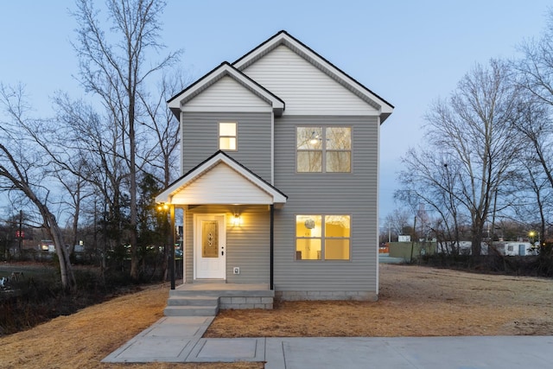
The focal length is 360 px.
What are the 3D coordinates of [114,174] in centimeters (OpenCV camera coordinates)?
(-968, -62, 2161)

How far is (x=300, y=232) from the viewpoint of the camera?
36.1 ft

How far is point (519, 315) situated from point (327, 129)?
23.1 ft

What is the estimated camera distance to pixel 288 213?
1094 centimetres

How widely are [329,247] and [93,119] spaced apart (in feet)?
50.8

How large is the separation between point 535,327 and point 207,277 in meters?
8.17

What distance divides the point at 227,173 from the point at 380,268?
66.3 ft

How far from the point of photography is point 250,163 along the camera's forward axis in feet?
35.3

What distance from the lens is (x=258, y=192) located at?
966 centimetres

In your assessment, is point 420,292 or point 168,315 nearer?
point 168,315

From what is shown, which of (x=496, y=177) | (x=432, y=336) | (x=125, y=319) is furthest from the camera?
(x=496, y=177)

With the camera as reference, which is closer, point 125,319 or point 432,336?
point 432,336

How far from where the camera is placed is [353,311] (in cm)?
932

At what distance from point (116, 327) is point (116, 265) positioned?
38.6 feet

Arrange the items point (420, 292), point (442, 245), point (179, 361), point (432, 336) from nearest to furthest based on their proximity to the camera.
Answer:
point (179, 361) → point (432, 336) → point (420, 292) → point (442, 245)

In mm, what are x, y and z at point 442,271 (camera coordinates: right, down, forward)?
(11069, 5808, 24062)

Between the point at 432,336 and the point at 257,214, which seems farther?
the point at 257,214

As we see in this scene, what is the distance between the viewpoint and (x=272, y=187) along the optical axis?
380 inches

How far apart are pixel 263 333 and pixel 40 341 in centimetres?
417

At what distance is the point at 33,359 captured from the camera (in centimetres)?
568

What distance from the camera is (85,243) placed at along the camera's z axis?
92.6ft

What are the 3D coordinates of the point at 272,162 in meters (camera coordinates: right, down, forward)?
(-0.12, -0.64, 10.78)

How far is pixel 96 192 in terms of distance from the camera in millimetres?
21078
